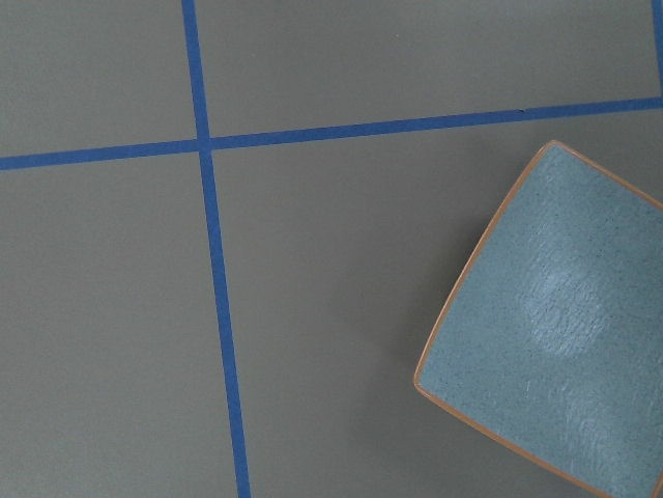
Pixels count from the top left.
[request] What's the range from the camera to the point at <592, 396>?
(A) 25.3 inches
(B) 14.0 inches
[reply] B
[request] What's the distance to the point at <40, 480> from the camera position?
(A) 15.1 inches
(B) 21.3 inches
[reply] A
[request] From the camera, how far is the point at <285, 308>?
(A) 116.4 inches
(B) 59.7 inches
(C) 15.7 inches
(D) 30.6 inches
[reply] C
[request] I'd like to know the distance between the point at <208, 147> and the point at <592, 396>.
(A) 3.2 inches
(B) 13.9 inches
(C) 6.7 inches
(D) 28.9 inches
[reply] B
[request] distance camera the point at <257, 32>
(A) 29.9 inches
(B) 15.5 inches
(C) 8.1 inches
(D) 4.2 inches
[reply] B
